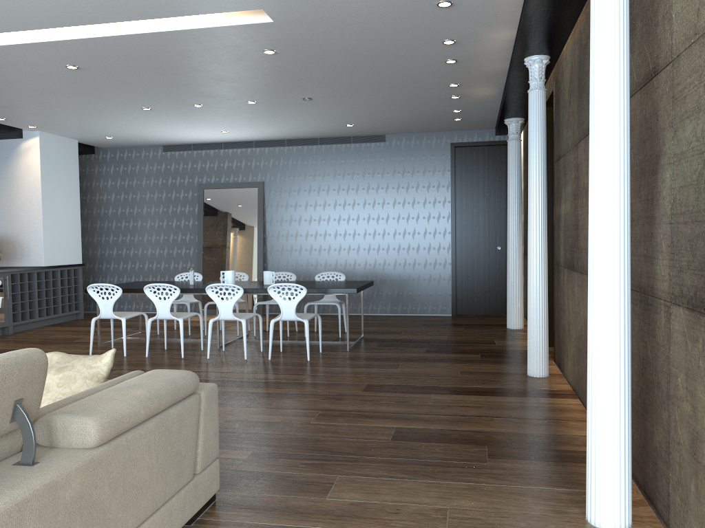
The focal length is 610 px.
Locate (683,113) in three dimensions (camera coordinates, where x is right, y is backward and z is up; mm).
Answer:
(1300, -2400, 591)

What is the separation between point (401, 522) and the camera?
9.08ft

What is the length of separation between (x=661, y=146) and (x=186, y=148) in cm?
942

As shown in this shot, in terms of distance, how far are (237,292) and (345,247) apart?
3458mm

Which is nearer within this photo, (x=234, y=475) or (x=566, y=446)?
(x=234, y=475)

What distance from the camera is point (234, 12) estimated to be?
4830mm

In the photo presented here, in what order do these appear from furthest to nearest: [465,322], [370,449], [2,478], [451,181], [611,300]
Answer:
[451,181]
[465,322]
[370,449]
[611,300]
[2,478]

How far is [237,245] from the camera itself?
10528 mm

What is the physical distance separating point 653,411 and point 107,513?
7.73ft

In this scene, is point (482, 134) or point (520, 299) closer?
point (520, 299)

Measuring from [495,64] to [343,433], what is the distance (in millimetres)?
3982

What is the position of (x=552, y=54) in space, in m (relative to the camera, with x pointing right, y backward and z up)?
(1.77, -5.41, 1.86)

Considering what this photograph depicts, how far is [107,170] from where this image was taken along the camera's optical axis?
1106cm

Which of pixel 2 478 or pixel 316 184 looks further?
pixel 316 184

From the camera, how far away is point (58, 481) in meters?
1.86

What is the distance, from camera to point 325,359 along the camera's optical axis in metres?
6.55

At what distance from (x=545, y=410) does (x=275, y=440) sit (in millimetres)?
2004

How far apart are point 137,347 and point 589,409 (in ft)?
19.7

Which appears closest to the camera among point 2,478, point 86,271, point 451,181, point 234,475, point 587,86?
point 2,478

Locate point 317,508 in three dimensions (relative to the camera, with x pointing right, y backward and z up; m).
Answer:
(-0.17, -2.93, -1.17)

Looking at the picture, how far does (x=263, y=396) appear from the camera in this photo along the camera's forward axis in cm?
504

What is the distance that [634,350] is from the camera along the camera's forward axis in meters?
3.15

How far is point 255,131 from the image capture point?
9.61m
